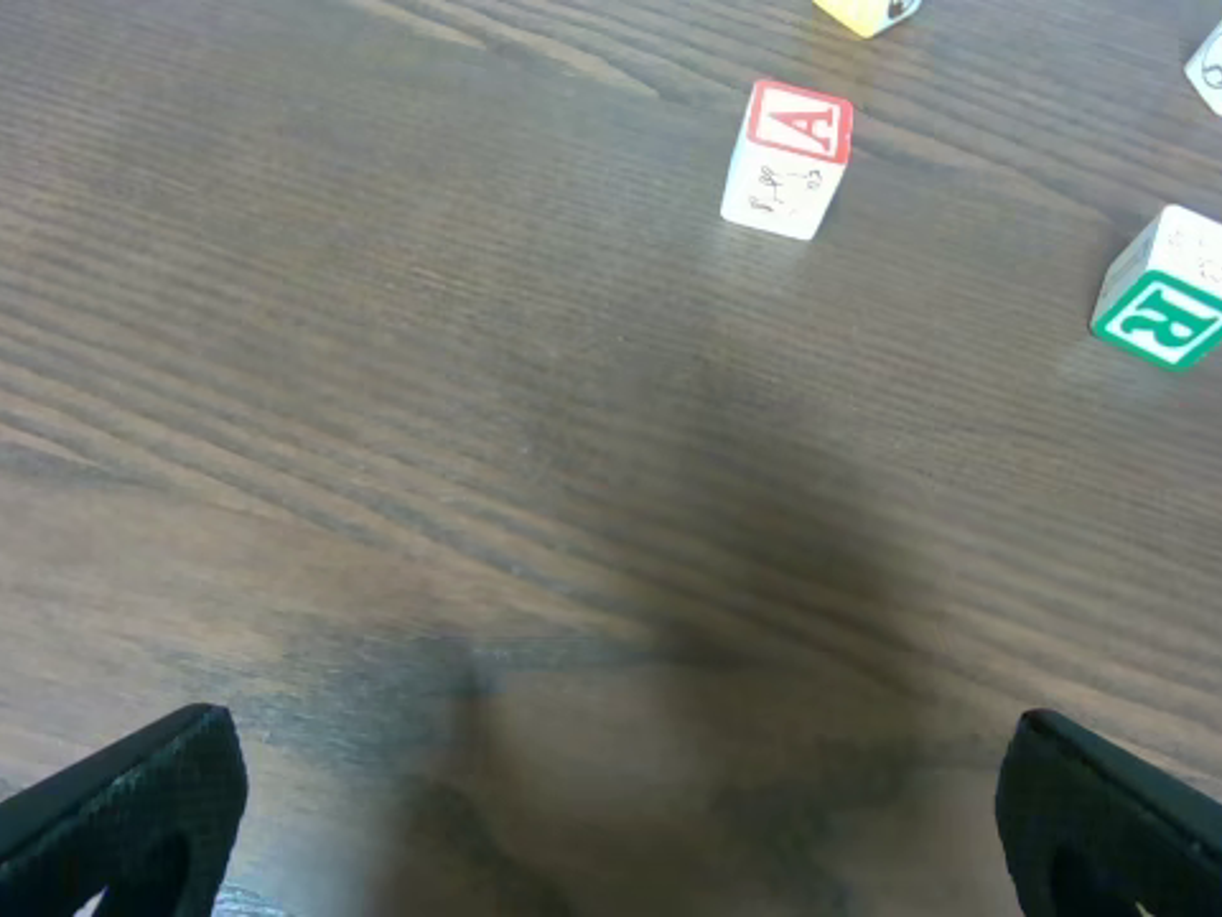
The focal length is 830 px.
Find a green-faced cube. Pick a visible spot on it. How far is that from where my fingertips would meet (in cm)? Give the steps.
Where the fingertips would meet: pixel (607, 753), depth: about 9.5 cm
Green-faced cube: pixel (1182, 278), depth: about 22.6 cm
Ahead = object depth - fingertip depth = 22.6 - 9.5 = 13.1 cm
Right of the fingertips: about 15.8 cm
Down from the fingertips: about -8.4 cm
Distance = sqrt(ahead^2 + right^2 + down^2) = sqrt(13.1^2 + 15.8^2 + (-8.4)^2) = 22.2 cm
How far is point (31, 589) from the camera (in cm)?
17.7
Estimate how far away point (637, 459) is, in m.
0.211
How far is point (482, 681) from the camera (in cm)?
18.0
